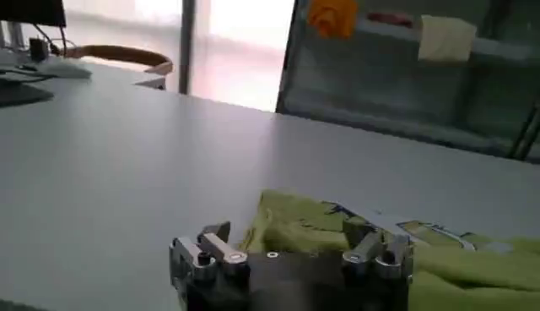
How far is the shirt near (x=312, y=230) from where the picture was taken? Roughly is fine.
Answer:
That's 26 cm.
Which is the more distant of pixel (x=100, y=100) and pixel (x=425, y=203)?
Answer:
Pixel (x=100, y=100) is deeper.
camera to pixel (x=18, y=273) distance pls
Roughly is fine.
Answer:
Pixel (x=18, y=273) sits about 18 cm away.
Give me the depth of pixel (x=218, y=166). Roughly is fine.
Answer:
The depth is 37 cm.
